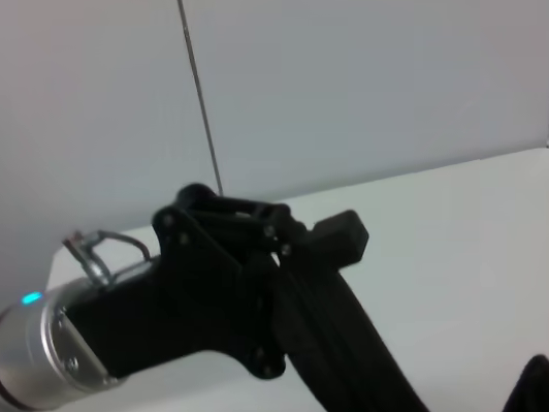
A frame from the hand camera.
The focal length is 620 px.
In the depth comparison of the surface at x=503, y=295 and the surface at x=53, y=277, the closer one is the surface at x=503, y=295.
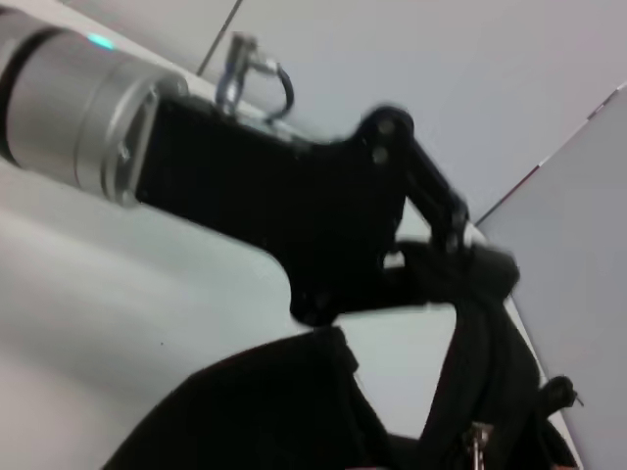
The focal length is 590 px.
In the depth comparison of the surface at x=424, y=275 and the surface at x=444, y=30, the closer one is the surface at x=424, y=275.
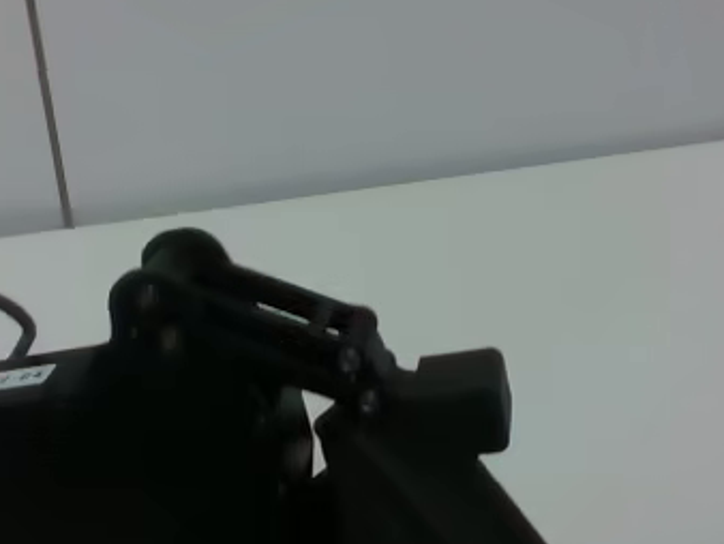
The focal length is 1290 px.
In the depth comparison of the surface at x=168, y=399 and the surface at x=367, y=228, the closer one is the surface at x=168, y=399.
